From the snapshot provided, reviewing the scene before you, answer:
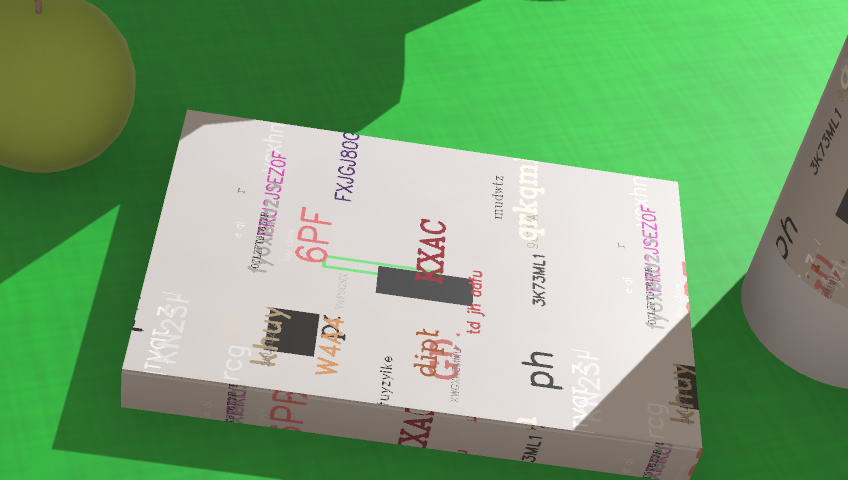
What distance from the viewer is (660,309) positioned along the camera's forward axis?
580mm

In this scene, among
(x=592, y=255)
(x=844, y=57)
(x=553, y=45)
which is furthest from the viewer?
(x=553, y=45)

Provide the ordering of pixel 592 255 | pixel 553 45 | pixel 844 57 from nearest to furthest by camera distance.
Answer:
pixel 844 57 < pixel 592 255 < pixel 553 45

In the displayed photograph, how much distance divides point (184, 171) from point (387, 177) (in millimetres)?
78

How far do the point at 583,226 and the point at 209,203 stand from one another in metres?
0.144

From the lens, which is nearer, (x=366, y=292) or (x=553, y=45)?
(x=366, y=292)

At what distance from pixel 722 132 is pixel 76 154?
28.2 centimetres

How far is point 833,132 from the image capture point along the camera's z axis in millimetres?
538

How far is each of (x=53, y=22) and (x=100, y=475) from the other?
17.0 centimetres

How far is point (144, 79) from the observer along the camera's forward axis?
0.657 metres

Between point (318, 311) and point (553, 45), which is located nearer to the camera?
point (318, 311)

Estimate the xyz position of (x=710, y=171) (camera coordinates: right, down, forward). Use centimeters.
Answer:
(12.3, -2.9, 66.9)

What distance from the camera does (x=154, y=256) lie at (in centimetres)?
56.1

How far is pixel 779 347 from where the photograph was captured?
0.595 m

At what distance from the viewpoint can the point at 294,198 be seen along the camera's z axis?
592 mm

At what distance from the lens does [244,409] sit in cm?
53.3

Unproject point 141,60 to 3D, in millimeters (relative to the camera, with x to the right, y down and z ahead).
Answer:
(-120, -76, 665)

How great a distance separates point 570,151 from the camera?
0.665 meters

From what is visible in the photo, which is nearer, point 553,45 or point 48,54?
point 48,54

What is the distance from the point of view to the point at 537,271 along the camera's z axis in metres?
0.584

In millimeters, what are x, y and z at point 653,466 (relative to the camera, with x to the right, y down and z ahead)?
(80, 79, 543)

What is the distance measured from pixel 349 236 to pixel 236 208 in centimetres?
4.4

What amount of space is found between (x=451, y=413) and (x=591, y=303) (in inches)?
3.09
